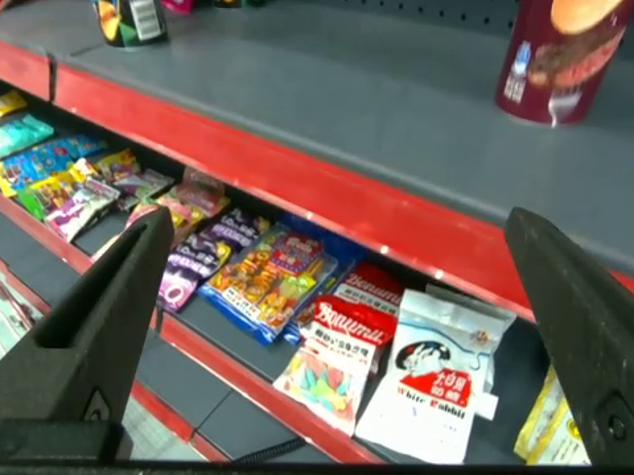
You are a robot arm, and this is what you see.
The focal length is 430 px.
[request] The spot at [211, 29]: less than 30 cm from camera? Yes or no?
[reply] No
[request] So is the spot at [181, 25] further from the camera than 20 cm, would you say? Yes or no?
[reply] Yes
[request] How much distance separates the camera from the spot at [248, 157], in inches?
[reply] 12.2
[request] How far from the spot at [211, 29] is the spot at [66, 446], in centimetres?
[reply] 50.5
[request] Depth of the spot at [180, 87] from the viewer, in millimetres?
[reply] 359
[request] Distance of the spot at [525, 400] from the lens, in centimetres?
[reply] 60.0
